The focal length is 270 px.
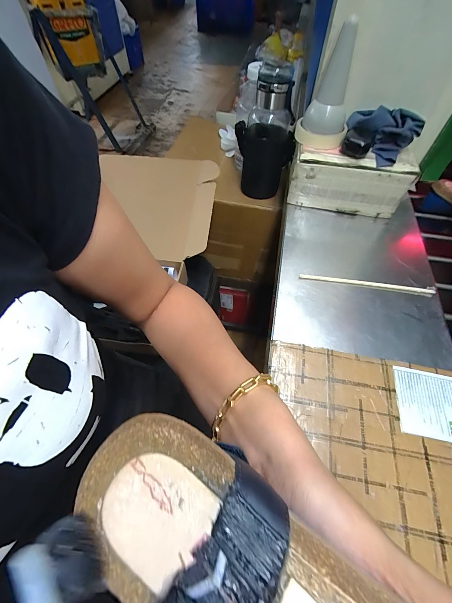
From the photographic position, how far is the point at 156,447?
106 millimetres

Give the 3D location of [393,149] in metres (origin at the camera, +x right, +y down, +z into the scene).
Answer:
(0.278, -0.252, 0.445)

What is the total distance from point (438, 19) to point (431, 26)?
13mm

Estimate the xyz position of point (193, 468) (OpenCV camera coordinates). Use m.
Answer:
(-0.012, 0.065, 0.104)

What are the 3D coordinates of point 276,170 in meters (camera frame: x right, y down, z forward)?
(0.119, -0.309, 0.634)

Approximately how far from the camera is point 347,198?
1.578ft

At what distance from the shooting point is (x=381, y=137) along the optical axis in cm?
44.2

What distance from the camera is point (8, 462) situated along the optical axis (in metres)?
0.144

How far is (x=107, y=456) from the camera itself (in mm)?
104

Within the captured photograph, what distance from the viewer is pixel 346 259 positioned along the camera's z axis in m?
0.571

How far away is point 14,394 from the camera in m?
0.142

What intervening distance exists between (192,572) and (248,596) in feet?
0.065

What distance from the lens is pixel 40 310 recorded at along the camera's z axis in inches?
6.02

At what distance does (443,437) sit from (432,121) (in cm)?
53.0

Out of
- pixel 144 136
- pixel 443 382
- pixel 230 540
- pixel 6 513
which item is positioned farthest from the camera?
pixel 144 136

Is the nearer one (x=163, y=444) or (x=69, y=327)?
(x=163, y=444)

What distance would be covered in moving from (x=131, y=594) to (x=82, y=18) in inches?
97.88

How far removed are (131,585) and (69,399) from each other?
0.352 ft

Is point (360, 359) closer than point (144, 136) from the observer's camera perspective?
Yes

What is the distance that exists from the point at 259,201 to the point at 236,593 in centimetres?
65.8

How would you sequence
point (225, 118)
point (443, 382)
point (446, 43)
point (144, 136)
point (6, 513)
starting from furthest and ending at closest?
point (144, 136) > point (225, 118) > point (446, 43) > point (443, 382) > point (6, 513)

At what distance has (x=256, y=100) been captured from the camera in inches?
22.02

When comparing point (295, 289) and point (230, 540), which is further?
point (295, 289)
